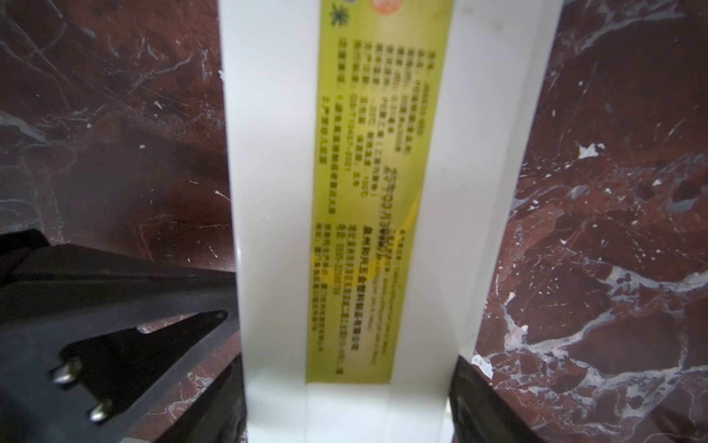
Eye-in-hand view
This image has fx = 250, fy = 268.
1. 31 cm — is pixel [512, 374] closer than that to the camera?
Yes
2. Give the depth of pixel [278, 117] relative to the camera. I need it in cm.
I'd say 6 cm.
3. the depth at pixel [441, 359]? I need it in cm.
The depth is 9 cm.
